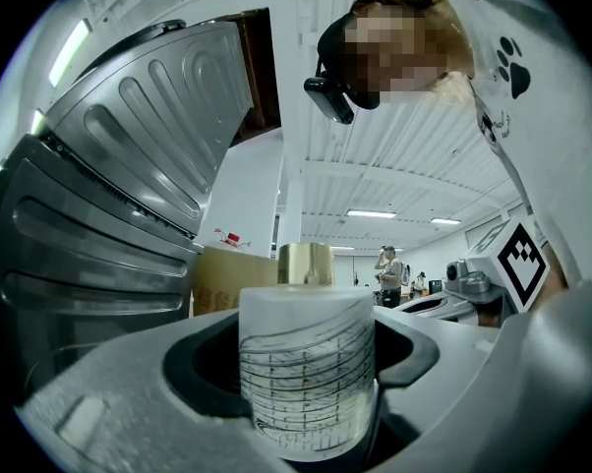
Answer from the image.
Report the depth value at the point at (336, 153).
203cm.
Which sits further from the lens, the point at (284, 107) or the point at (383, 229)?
The point at (383, 229).
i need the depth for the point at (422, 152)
167cm.
